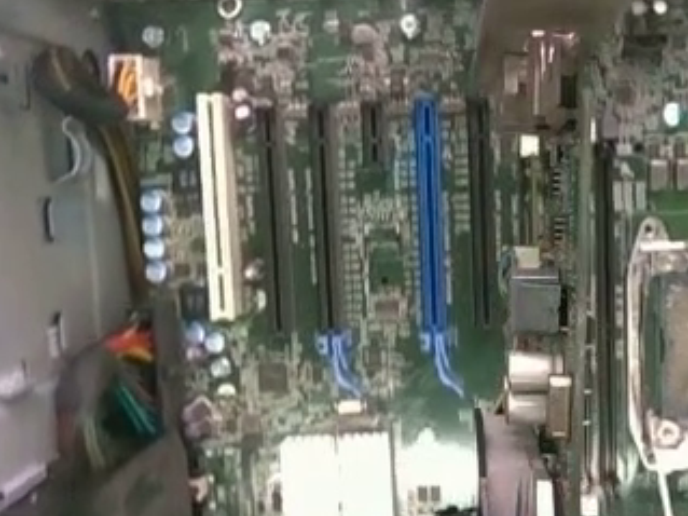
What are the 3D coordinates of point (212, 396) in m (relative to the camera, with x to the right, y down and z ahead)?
(-0.052, 0.056, 0.355)

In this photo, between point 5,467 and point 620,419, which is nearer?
point 5,467

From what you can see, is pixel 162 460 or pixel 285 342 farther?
pixel 285 342

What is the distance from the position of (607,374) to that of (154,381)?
0.579 ft

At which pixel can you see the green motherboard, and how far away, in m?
(369, 314), 0.343 m

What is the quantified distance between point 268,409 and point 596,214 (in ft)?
0.504

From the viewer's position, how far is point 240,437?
355 millimetres

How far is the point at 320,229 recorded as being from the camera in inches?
13.28

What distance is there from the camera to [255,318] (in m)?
0.350

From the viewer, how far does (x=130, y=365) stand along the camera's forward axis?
32.4 cm

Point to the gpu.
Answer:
(535, 305)

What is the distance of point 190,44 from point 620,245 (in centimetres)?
18.6

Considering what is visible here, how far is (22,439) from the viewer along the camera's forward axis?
0.274 metres

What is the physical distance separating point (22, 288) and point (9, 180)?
33mm

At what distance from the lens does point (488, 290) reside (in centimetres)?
33.3

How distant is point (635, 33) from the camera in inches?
12.52

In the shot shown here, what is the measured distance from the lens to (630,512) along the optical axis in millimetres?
334

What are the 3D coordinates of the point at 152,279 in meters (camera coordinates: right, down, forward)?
(-0.073, 0.009, 0.346)

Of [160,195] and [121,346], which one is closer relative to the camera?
[121,346]
